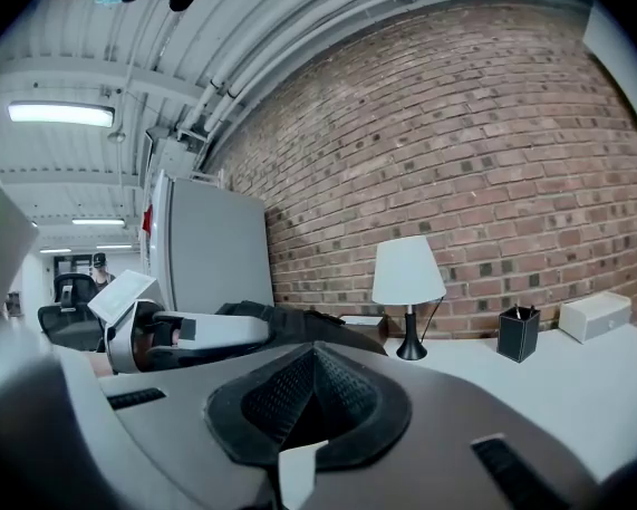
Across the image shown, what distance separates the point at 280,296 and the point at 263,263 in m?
0.228

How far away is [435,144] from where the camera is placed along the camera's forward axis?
1.612 feet

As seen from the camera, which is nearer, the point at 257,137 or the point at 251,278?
the point at 251,278

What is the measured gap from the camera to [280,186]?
3.179 ft

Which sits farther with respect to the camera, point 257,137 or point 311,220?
point 257,137

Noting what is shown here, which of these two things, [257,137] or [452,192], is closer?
[452,192]

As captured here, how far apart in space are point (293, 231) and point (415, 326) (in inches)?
28.15

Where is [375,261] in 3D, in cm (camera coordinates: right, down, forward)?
(22.6, 2.6, 65.1)

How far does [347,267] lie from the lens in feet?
2.370

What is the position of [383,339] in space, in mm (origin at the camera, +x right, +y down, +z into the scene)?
(235, 304, 547)

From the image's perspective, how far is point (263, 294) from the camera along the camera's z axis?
0.864 meters

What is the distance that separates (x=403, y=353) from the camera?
45.4cm

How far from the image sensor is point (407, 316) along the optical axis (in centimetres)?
46.7

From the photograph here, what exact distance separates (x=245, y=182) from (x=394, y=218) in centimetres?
113.7

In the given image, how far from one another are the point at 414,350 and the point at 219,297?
0.774 meters

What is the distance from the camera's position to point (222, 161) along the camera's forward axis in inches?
59.99

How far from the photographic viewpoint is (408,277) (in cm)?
39.8

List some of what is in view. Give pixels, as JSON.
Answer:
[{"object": "backpack", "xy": [291, 317]}]
